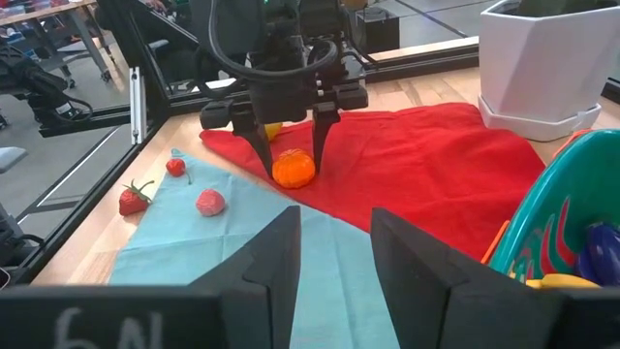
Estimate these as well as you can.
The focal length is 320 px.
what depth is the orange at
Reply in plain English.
Roughly 370 mm from the viewpoint.
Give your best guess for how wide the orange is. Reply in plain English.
roughly 51 mm
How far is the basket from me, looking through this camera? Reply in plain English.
Its depth is about 226 mm.
